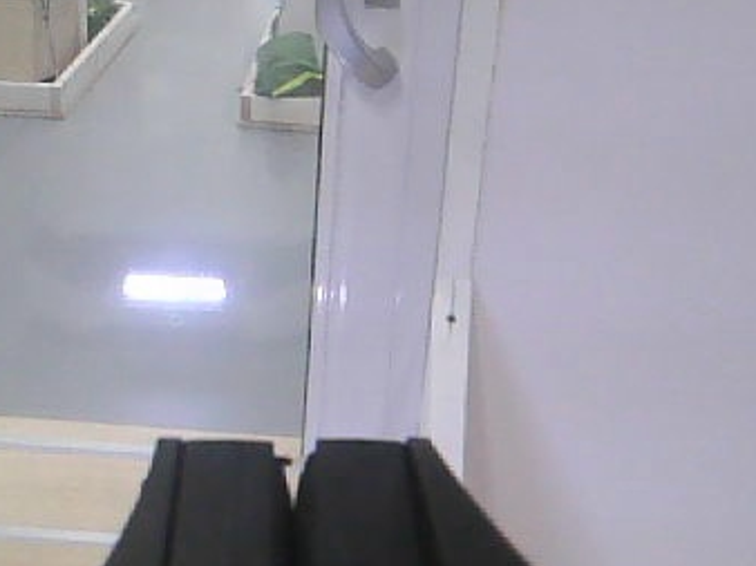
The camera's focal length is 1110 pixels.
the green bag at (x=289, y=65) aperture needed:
5.4 cm
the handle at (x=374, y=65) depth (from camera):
89.7 cm
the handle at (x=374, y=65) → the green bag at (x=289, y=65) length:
9.2 cm
